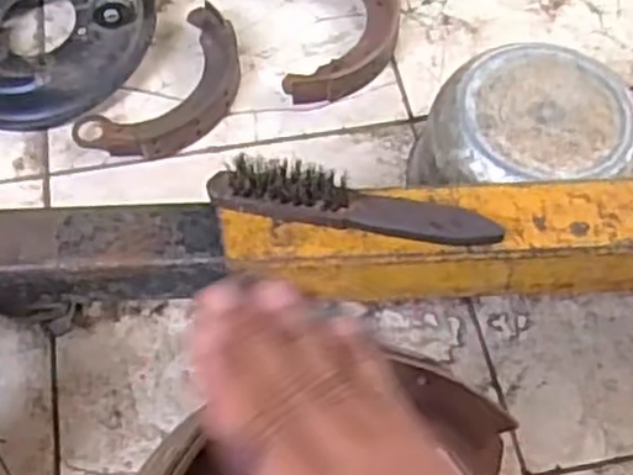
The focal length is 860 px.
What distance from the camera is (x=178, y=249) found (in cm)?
67.8

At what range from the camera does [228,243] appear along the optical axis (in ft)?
2.220

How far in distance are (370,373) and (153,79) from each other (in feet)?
2.337

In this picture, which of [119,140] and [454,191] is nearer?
[454,191]

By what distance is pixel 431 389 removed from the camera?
40.2 centimetres

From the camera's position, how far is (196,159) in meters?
0.913

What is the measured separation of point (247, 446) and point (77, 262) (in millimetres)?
422

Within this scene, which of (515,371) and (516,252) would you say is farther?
(515,371)

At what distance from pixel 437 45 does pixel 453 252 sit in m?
0.401

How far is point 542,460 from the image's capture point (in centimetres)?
76.5

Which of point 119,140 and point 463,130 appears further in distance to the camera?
point 119,140

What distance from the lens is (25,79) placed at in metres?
0.925

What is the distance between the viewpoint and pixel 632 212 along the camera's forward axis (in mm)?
697

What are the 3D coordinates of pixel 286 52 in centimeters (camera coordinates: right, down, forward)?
(-3.5, -21.6, 99.6)

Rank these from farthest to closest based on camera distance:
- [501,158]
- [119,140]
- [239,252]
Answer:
[119,140] → [501,158] → [239,252]

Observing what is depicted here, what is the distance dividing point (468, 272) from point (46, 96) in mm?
500

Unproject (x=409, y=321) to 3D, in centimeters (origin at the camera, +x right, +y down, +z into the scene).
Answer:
(8.9, 8.1, 82.8)

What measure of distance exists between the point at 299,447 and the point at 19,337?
592mm

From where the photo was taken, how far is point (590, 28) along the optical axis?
1016mm

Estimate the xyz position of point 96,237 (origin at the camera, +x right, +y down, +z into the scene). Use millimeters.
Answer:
(-176, 0, 681)

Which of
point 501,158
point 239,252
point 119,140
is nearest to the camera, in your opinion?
point 239,252

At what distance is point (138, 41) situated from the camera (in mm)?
959

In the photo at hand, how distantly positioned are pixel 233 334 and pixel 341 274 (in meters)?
0.383
